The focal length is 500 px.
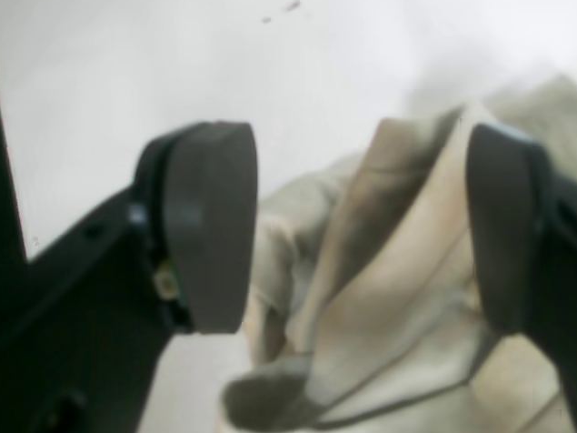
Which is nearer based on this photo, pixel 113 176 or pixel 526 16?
pixel 526 16

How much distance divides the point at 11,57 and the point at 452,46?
28.6 cm

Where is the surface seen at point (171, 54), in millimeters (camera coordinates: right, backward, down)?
(-66, -293, -94)

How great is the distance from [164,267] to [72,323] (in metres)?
0.019

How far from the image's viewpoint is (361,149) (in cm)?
23.4

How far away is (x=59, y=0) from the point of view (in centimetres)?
33.9

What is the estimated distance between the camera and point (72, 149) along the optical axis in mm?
306

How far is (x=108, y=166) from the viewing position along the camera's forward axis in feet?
0.961

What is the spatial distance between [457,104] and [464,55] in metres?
0.024

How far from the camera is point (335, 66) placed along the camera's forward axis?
25.0 cm

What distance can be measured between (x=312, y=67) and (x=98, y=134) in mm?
131

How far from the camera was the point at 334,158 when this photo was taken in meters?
0.240

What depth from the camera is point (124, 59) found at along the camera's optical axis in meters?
0.306

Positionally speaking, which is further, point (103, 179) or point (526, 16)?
point (103, 179)

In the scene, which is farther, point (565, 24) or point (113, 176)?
point (113, 176)

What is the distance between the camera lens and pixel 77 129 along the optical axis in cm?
30.8

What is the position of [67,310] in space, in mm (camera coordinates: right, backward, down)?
(-28, -70, 12)
